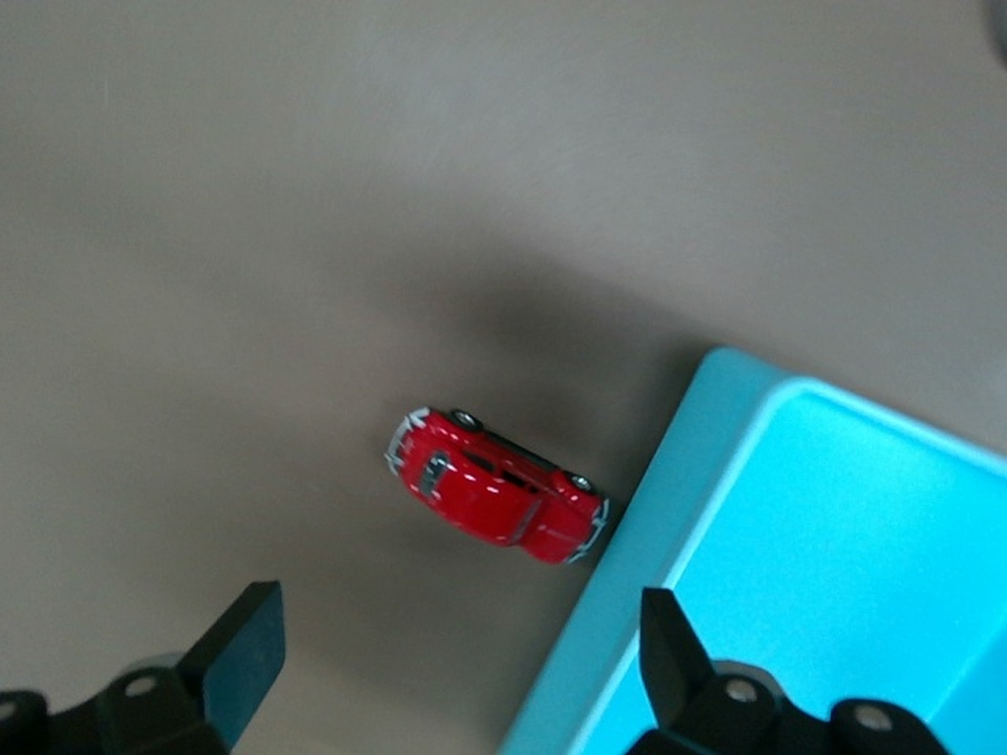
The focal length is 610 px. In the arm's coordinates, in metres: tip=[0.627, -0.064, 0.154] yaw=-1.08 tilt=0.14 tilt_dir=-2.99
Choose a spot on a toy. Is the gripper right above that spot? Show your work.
Toy: at (494, 488)
Going straight down, the gripper lands at: (498, 416)
Gap right in the picture ≈ -0.001 m
Gap up in the picture ≈ -0.025 m
Picture right, in the arm's axes = (cos(yaw), sin(yaw)) = (cos(-1.08), sin(-1.08)) = (0.471, -0.882)
Picture up, in the arm's axes = (-sin(yaw), cos(yaw)) = (0.882, 0.471)
Move = gap right × picture right + gap up × picture up = -0.001 × (0.471, -0.882) + (-0.025) × (0.882, 0.471) = (-0.023, -0.011) m
Target = tip + move = (0.627, -0.064) + (-0.023, -0.011) = (0.604, -0.075) m
Length of the move = √((-0.023)² + (-0.011)²) = 0.025 m
Lined up (within 0.02 m)? 0.025 ≥ 0.02, so no
